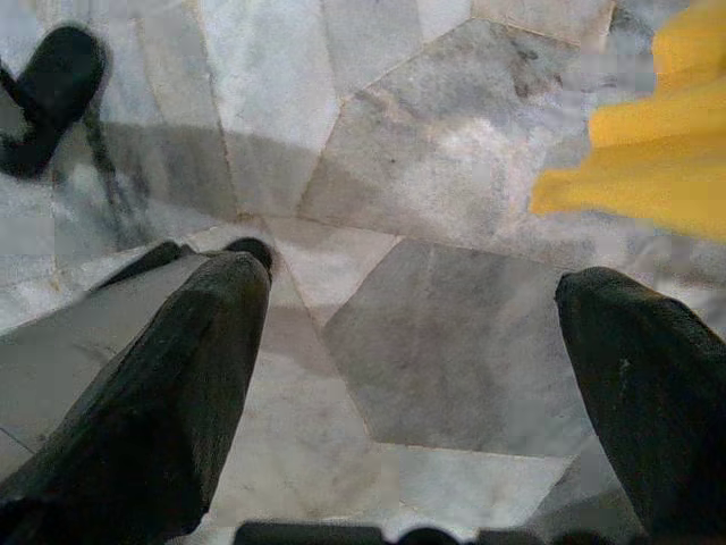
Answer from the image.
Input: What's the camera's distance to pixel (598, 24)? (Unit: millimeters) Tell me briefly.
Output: That's 634 millimetres.
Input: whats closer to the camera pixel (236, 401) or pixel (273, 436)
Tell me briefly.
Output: The closer one is pixel (236, 401).
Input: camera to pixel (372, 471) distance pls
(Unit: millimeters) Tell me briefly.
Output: I'd say 693 millimetres.
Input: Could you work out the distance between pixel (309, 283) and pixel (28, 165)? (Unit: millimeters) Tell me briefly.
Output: The distance is about 358 millimetres.
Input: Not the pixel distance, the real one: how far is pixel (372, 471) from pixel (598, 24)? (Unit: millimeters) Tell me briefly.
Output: The distance is about 713 millimetres.
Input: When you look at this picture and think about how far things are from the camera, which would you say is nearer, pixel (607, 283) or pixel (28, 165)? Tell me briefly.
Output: Pixel (607, 283) sits closer.
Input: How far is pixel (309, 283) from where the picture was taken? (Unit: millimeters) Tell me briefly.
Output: The camera is 633 millimetres from pixel (309, 283).
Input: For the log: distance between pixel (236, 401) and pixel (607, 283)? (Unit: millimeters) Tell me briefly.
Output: It comes to 74 millimetres.
